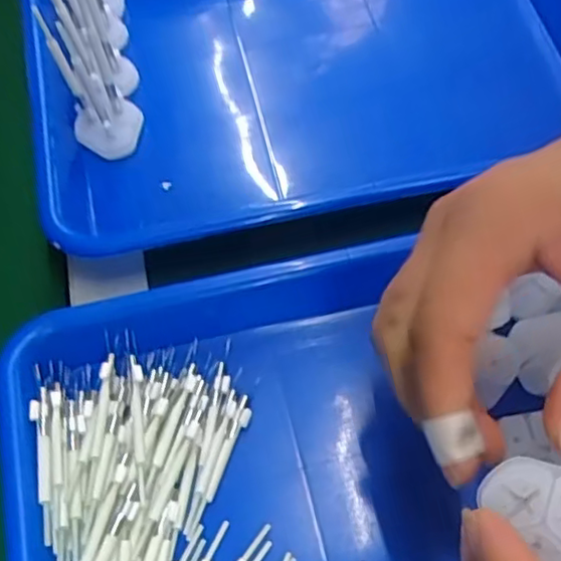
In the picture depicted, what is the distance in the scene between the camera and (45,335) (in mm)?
301

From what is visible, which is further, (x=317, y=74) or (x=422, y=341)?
(x=317, y=74)

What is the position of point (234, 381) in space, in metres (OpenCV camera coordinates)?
(-0.022, 0.049, 0.304)

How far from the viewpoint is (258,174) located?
388 mm

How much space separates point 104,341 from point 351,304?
0.395 ft

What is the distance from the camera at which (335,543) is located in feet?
0.849

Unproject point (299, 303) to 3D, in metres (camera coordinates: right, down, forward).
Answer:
(0.009, 0.013, 0.320)

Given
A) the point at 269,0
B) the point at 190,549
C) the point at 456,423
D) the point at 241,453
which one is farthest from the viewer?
the point at 269,0

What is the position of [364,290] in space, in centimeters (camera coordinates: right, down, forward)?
(4.2, 0.7, 32.1)

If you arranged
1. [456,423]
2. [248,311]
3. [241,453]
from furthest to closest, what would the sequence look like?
[248,311]
[241,453]
[456,423]

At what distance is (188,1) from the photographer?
1.538ft

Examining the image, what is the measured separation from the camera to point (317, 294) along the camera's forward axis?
319 mm

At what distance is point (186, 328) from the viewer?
0.313 meters

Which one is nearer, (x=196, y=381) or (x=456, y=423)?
(x=456, y=423)

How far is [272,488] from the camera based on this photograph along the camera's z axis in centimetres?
27.3

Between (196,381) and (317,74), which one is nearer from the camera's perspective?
(196,381)

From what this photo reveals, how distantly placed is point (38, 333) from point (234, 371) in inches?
3.54

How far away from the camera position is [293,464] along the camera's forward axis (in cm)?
28.0

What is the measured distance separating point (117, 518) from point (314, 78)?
0.288m

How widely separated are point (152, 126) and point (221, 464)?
0.696 feet

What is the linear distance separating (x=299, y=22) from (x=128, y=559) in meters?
0.351

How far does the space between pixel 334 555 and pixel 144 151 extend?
0.250m

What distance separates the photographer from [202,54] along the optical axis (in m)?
0.441
